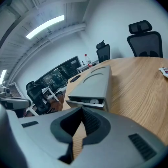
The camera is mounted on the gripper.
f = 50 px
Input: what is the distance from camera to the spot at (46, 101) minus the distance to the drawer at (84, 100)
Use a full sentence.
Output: The distance from the camera to the spot at (46, 101) minus the distance to the drawer at (84, 100) comes out to 940 mm.
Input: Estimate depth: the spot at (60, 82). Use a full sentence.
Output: The camera sees the spot at (60, 82) at a depth of 2743 mm.
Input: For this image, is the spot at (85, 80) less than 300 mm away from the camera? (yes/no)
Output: yes
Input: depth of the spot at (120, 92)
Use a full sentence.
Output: The range from the camera to the spot at (120, 92) is 152 mm.
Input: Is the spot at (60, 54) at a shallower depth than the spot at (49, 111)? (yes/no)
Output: no
